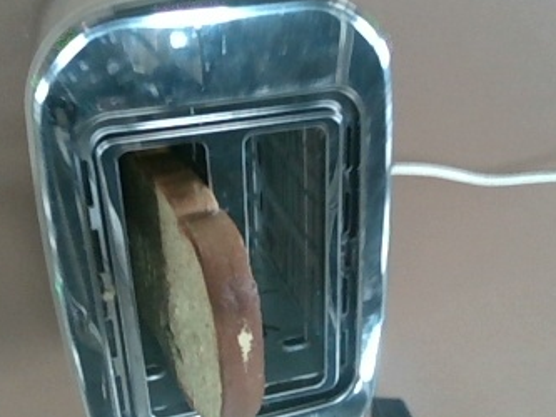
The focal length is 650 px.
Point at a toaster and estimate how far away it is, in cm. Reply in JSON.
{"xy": [256, 75], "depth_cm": 25.8}
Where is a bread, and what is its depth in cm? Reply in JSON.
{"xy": [197, 291], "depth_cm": 25.1}
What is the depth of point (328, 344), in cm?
32.8
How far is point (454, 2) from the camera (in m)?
0.468
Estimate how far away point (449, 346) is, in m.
0.592
